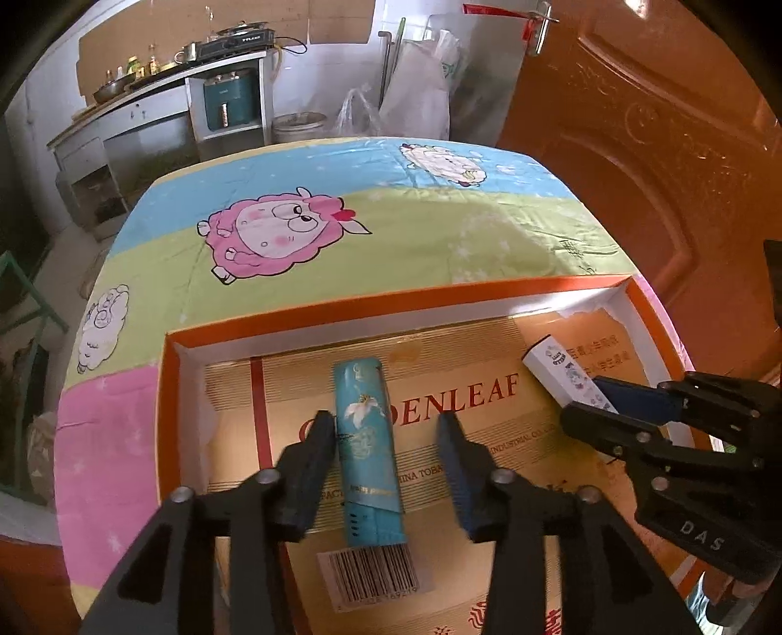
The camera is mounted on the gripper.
> The glossy teal tube stays put while the worktop cloth located at (415, 230) is moved to it. Is that move closer to the camera or farther from the camera?
A: closer
B: farther
A: closer
> Assuming the glossy teal tube stays put, should the worktop cloth located at (415, 230) be carried down or up in the picture to reach it?
A: down
B: up
A: down
> Would the glossy teal tube turn out too wide for fingers spreading to 2in?
A: No
B: Yes
A: No
